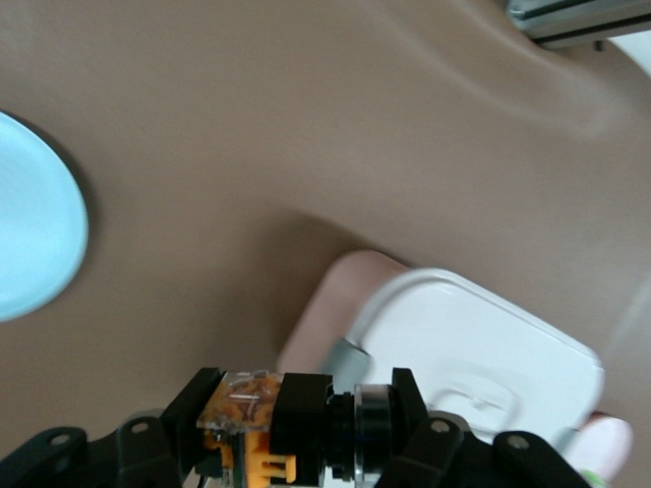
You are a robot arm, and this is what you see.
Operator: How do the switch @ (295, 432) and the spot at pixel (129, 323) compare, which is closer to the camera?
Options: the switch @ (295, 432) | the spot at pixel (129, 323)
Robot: the switch @ (295, 432)
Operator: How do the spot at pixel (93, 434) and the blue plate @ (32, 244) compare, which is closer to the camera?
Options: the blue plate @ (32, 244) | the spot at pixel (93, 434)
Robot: the blue plate @ (32, 244)
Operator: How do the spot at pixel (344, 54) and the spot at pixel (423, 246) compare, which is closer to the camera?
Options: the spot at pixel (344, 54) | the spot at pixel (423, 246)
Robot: the spot at pixel (344, 54)
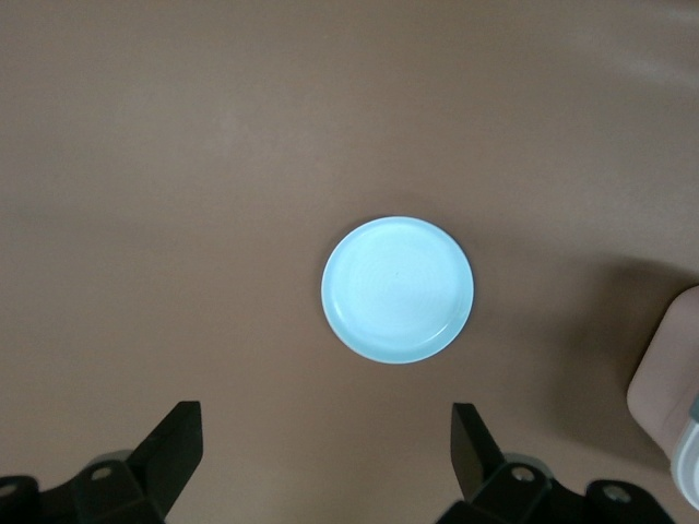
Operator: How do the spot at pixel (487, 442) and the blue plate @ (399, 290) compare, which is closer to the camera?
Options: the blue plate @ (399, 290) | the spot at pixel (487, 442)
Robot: the spot at pixel (487, 442)
